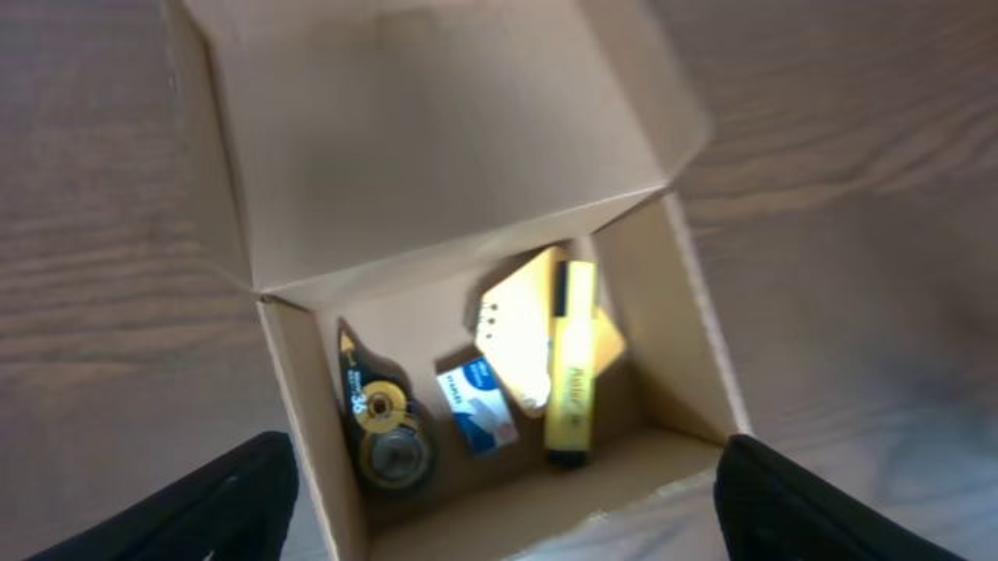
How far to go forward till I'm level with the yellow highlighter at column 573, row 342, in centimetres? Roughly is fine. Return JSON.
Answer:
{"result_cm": 18}
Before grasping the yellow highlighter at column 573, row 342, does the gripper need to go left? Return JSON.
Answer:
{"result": false}
